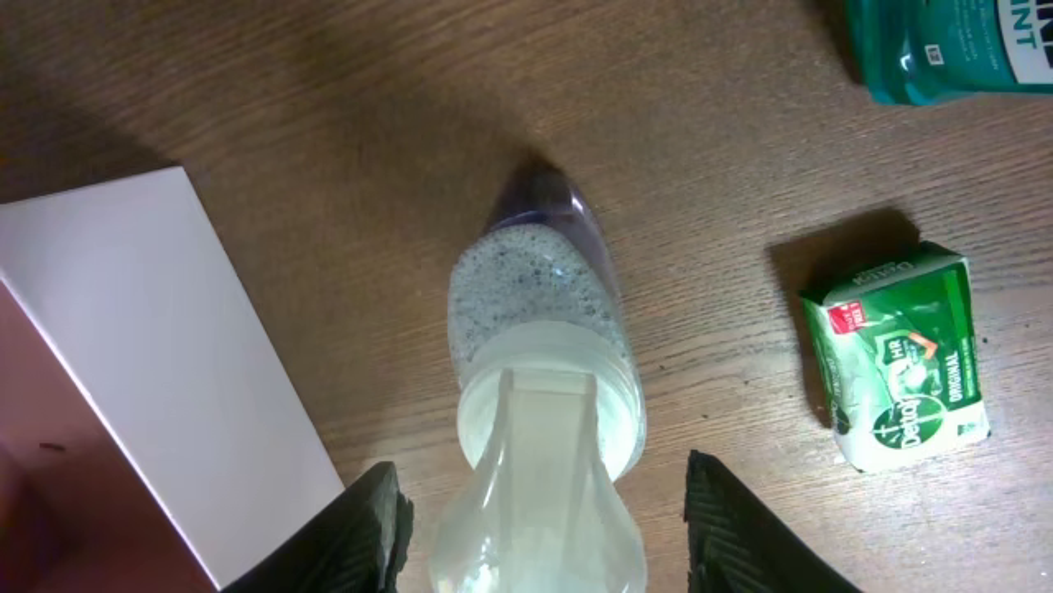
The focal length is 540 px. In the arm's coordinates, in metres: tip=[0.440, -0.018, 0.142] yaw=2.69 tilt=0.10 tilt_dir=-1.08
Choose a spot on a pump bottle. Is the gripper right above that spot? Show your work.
Pump bottle: pixel (535, 313)
Going straight down, the gripper lands at: (520, 491)
Offset right in the image ≈ -0.001 m
Offset up in the image ≈ 0.017 m
Image right, in the arm's axes = (cos(yaw), sin(yaw)) = (cos(2.69), sin(2.69)) = (-0.900, 0.436)
Image up, in the arm's axes = (-sin(yaw), cos(yaw)) = (-0.436, -0.900)
Move = offset right × image right + offset up × image up = -0.001 × (-0.900, 0.436) + 0.017 × (-0.436, -0.900) = (-0.007, -0.016) m
New position = tip + move = (0.440, -0.018) + (-0.007, -0.016) = (0.433, -0.034) m
Length of the move = √((-0.007)² + (-0.016)²) = 0.017 m
Lined up (within 0.02 m)? 0.017 < 0.02, so yes
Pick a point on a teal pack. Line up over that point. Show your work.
Teal pack: pixel (955, 42)
Going straight down, the gripper lands at: (520, 491)
Offset right in the image ≈ 0.110 m
Offset up in the image ≈ 0.080 m
Image right, in the arm's axes = (cos(yaw), sin(yaw)) = (cos(2.69), sin(2.69)) = (-0.900, 0.436)
Image up, in the arm's axes = (-sin(yaw), cos(yaw)) = (-0.436, -0.900)
Move = offset right × image right + offset up × image up = 0.110 × (-0.900, 0.436) + 0.080 × (-0.436, -0.900) = (-0.134, -0.024) m
New position = tip + move = (0.440, -0.018) + (-0.134, -0.024) = (0.306, -0.042) m
Length of the move = √((-0.134)² + (-0.024)²) = 0.136 m
Lined up before moving (within 0.02 m)? 0.136 ≥ 0.02, so no
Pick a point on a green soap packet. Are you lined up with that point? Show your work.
Green soap packet: pixel (897, 353)
Going straight down, the gripper lands at: (520, 491)
Offset right in the image ≈ 0.135 m
Offset up in the image ≈ -0.027 m, ignoring height (the point only appears above the landing spot because of the viewpoint)
Image right, in the arm's axes = (cos(yaw), sin(yaw)) = (cos(2.69), sin(2.69)) = (-0.900, 0.436)
Image up, in the arm's axes = (-sin(yaw), cos(yaw)) = (-0.436, -0.900)
Move = offset right × image right + offset up × image up = 0.135 × (-0.900, 0.436) + (-0.027) × (-0.436, -0.900) = (-0.110, 0.083) m
New position = tip + move = (0.440, -0.018) + (-0.110, 0.083) = (0.330, 0.065) m
Length of the move = √((-0.110)² + 0.083²) = 0.138 m
Lined up (within 0.02 m)? 0.138 ≥ 0.02, so no
